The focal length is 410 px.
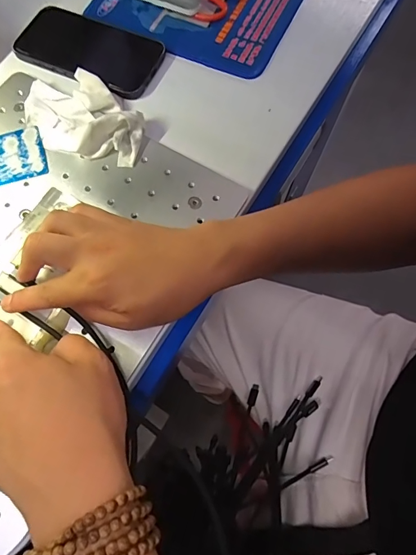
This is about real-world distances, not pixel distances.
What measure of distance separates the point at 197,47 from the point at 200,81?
42mm

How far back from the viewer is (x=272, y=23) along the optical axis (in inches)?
16.22

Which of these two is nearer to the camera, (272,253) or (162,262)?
(162,262)

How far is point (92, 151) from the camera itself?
351 millimetres

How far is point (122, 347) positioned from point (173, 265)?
0.263ft

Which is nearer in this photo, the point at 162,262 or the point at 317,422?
the point at 162,262

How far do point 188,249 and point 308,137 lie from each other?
206mm

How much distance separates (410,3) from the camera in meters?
1.169

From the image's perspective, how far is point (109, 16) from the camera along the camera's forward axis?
1.343 ft

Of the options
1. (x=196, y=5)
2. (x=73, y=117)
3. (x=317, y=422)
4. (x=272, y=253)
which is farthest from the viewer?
(x=317, y=422)

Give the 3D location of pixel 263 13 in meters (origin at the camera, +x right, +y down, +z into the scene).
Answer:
(0.059, -0.281, 0.416)

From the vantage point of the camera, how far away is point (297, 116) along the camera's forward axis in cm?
38.8

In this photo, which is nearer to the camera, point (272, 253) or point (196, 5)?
point (272, 253)

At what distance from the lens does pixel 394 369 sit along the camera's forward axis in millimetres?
437

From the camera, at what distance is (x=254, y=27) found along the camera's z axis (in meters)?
0.408

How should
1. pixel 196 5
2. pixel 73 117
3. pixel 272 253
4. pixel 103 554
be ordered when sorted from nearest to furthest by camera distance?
pixel 103 554 → pixel 272 253 → pixel 73 117 → pixel 196 5

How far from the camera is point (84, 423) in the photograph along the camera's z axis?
20.7cm

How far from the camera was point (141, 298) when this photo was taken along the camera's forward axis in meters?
0.264

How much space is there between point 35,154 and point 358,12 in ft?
2.114

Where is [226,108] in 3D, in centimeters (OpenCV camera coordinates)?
(1.7, -16.3, 38.2)

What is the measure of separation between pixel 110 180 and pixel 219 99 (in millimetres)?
136

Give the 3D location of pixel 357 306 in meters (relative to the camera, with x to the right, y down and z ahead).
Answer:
(0.191, 0.036, 0.542)

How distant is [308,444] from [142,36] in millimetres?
463
